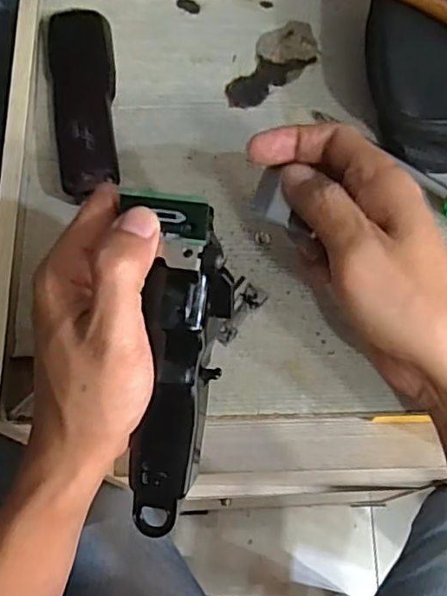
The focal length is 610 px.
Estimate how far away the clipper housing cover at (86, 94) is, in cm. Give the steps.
Edge pixels: (65, 10), (86, 198)
Physical span ≈ 12.0 cm
Span in the image = sqrt((86 - 65)^2 + (198 - 10)^2) = 189 px
Depth = focal length * physical span / span in the image = 610 * 12.0 / 189 = 38.7 cm
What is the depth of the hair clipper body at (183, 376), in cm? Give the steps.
Edge pixels: (153, 194), (165, 536)
Physical span ≈ 17.2 cm
Span in the image = sqrt((165 - 153)^2 + (536 - 194)^2) = 342 px
Depth = focal length * physical span / span in the image = 610 * 17.2 / 342 = 30.7 cm
